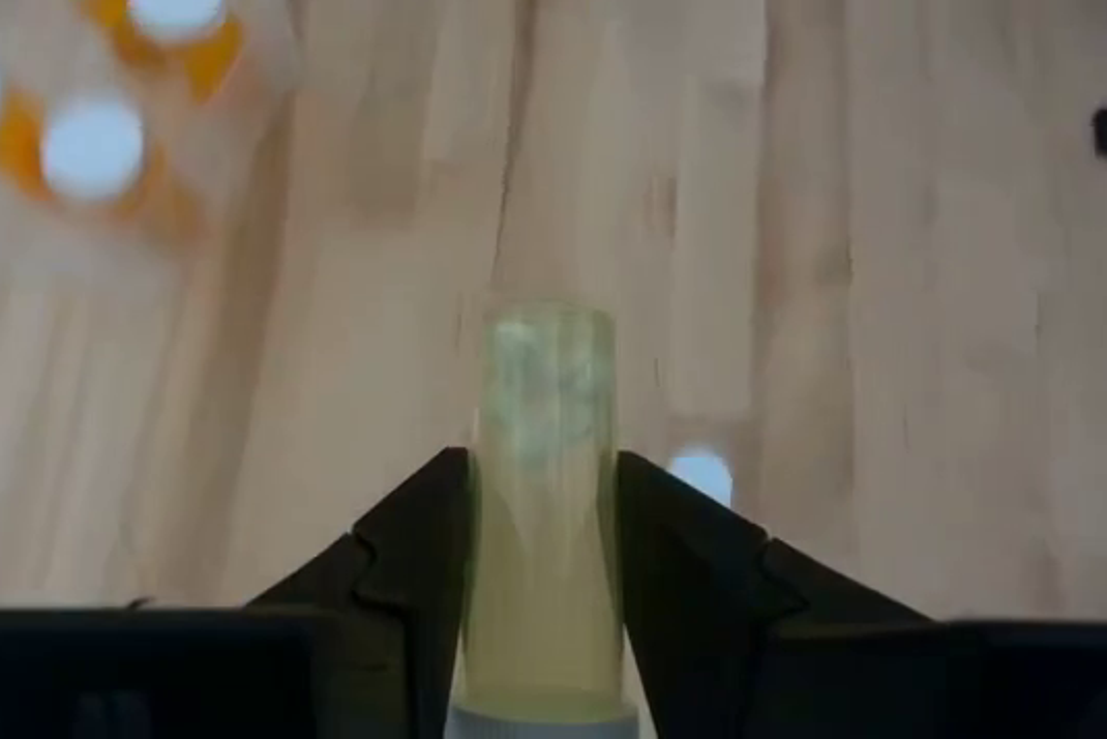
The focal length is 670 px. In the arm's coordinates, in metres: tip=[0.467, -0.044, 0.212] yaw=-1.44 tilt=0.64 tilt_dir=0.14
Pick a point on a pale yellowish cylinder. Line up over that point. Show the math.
Pale yellowish cylinder: pixel (547, 524)
Where the gripper would land: (548, 489)
Offset right in the picture ≈ -0.002 m
Offset up in the picture ≈ -0.006 m
Picture right, in the arm's axes = (cos(yaw), sin(yaw)) = (cos(-1.44), sin(-1.44)) = (0.130, -0.991)
Picture up, in the arm's axes = (-sin(yaw), cos(yaw)) = (0.991, 0.130)
Move = offset right × picture right + offset up × picture up = -0.002 × (0.130, -0.991) + (-0.006) × (0.991, 0.130) = (-0.006, 0.001) m
Goal = tip + move = (0.467, -0.044) + (-0.006, 0.001) = (0.461, -0.043) m
Distance to move = √((-0.006)² + 0.001²) = 0.006 m
Lined up already (within 0.02 m)? 0.006 < 0.02, so yes
